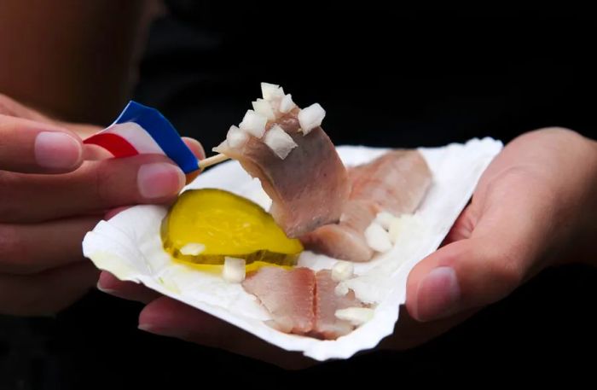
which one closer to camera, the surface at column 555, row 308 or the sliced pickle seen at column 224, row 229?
The sliced pickle seen at column 224, row 229, I think.

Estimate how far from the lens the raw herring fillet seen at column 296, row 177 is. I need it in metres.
I'd say 0.431 m.

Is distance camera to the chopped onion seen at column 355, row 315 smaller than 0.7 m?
Yes

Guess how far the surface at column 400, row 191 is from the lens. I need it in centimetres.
Estimated at 50.0 cm.

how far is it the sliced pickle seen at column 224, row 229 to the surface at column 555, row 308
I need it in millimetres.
Roughly 197 mm.

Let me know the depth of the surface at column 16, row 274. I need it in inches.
The surface at column 16, row 274 sits about 18.3 in away.

